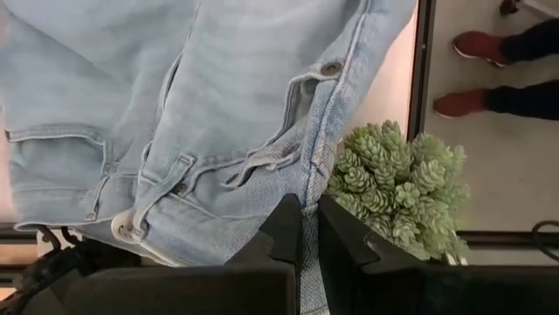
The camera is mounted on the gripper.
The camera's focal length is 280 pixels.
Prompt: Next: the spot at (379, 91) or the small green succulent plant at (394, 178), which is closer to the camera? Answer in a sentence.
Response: Between the spot at (379, 91) and the small green succulent plant at (394, 178), the one that comes first in depth is the small green succulent plant at (394, 178).

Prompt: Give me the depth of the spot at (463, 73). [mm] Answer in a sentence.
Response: The spot at (463, 73) sits 1202 mm from the camera.

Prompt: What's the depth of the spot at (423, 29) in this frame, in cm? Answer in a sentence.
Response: The spot at (423, 29) has a depth from the camera of 33.6 cm.

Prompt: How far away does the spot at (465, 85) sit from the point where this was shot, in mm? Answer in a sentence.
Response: From the lens, the spot at (465, 85) is about 1206 mm away.

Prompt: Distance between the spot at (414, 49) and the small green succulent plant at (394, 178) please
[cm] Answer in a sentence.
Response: The spot at (414, 49) and the small green succulent plant at (394, 178) sit about 18.7 cm from each other.

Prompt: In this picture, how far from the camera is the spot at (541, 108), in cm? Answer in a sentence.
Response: From the lens, the spot at (541, 108) is about 88.2 cm away.

